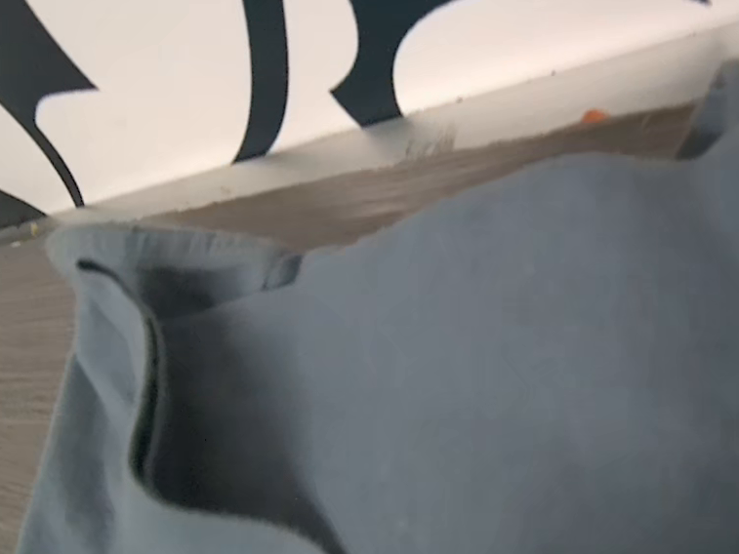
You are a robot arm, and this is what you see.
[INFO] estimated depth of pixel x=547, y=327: 112 mm
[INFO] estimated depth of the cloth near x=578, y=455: 100 mm
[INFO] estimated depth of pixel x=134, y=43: 250 mm
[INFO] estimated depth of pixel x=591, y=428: 100 mm
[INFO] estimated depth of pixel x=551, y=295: 115 mm
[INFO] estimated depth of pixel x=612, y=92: 165 mm
